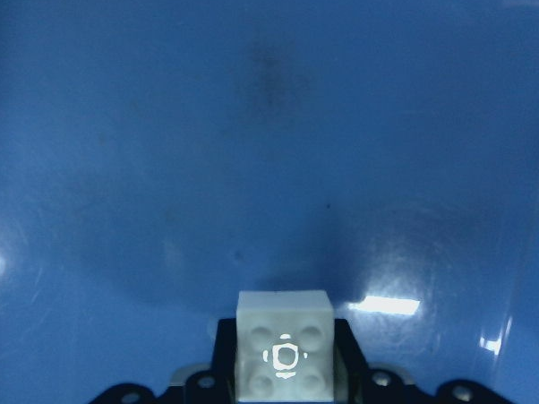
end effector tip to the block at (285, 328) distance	26 mm
